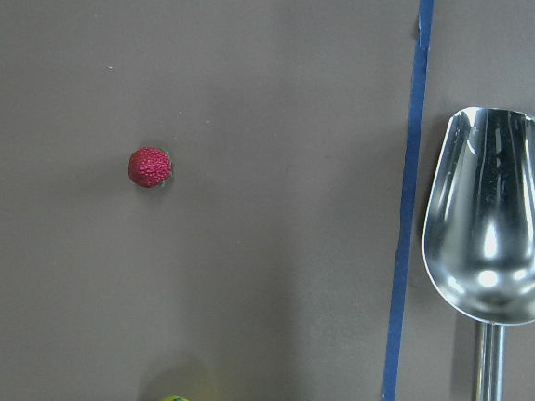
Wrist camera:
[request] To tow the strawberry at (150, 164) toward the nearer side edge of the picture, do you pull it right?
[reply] No.
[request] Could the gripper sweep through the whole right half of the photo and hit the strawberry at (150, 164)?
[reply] No.
